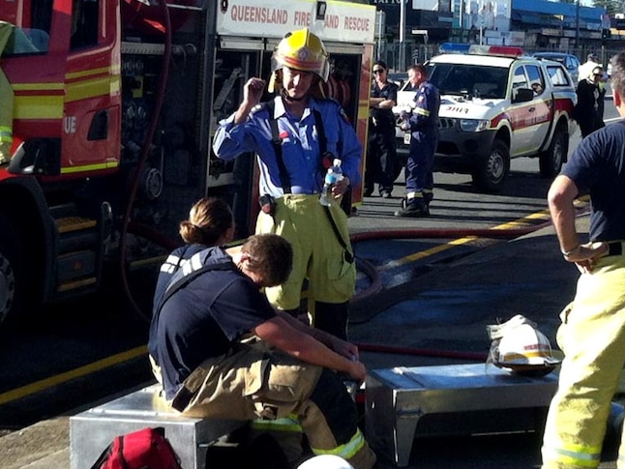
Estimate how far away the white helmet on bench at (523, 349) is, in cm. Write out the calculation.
Endpoints: (486, 360), (560, 360)
Real size ≈ 32.6 cm
Apparent size = 560 − 486 = 74 px
Focal length ≈ 1280 px
Depth = focal length × real size ÷ apparent size = 1280 × 32.6 ÷ 74 = 563.9 cm
